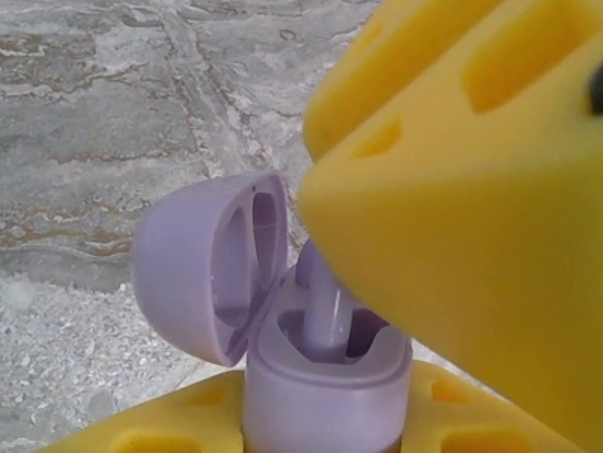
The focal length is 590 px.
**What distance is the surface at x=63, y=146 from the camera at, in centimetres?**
27.6 centimetres

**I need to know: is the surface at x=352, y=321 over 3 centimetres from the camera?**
yes

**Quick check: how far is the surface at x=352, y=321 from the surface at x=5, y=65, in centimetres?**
27.8 centimetres

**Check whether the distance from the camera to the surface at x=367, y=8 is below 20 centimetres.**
no

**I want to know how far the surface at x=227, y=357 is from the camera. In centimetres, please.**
7.6 centimetres

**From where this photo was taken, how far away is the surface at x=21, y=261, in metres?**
0.238 metres

